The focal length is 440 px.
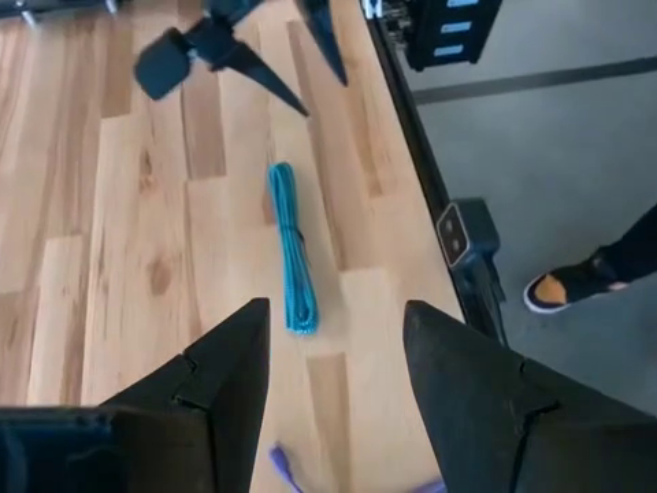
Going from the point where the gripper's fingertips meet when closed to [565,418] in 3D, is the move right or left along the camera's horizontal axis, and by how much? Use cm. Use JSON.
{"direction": "right", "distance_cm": 2.8}

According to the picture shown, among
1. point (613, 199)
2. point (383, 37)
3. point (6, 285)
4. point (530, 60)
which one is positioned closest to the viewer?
point (6, 285)

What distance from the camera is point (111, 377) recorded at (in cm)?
34.7

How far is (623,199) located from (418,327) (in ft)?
5.411

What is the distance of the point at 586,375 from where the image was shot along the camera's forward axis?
3.961 ft

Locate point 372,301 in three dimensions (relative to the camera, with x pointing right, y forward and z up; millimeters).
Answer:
(37, 381, -47)

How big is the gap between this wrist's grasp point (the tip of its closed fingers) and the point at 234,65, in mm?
243

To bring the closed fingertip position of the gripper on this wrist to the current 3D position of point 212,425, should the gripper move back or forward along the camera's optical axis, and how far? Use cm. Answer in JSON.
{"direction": "back", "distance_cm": 5.1}

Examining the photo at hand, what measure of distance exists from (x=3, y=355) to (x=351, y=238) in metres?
0.316

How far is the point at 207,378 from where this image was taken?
6.5cm

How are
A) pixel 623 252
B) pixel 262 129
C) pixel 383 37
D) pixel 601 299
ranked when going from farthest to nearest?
pixel 601 299 → pixel 623 252 → pixel 383 37 → pixel 262 129

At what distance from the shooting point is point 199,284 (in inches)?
15.17

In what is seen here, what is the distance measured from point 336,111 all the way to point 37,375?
1.239 ft

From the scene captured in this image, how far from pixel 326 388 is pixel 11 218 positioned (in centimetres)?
34.6

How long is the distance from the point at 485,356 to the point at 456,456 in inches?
0.76

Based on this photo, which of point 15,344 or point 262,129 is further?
point 262,129

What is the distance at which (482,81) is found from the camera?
1687mm

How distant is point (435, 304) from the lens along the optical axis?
1.250 ft

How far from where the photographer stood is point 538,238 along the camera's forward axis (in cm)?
139.0

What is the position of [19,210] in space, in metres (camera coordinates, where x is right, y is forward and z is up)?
(-0.307, 0.417, 0.036)

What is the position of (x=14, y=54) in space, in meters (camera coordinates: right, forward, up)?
(-0.389, 0.519, 0.238)

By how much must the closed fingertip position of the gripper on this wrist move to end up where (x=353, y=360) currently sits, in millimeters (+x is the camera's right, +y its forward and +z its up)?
(18, 248, -72)

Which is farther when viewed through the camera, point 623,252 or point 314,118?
point 623,252

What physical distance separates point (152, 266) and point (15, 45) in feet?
1.248

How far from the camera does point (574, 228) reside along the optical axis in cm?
140.9

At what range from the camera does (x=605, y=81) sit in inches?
66.93

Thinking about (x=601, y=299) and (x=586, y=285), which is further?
(x=601, y=299)
